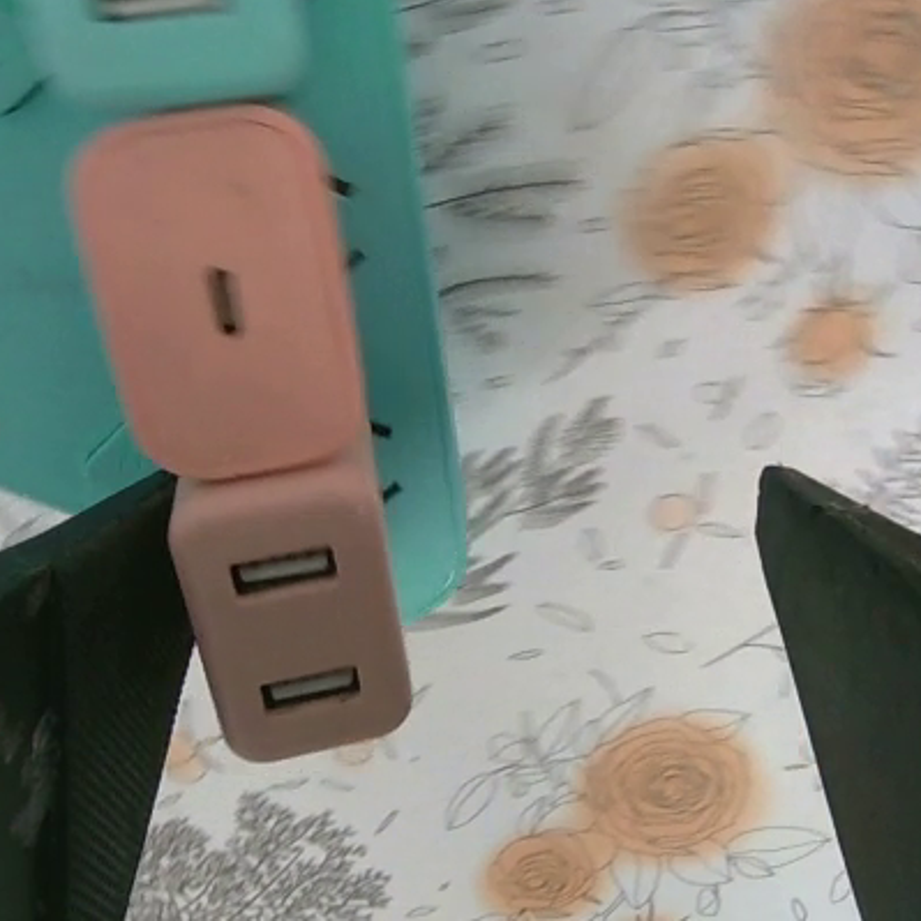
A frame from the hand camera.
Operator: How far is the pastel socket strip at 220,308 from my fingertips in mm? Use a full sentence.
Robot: From the fingertips, the distance to the pastel socket strip at 220,308 comes to 66 mm.
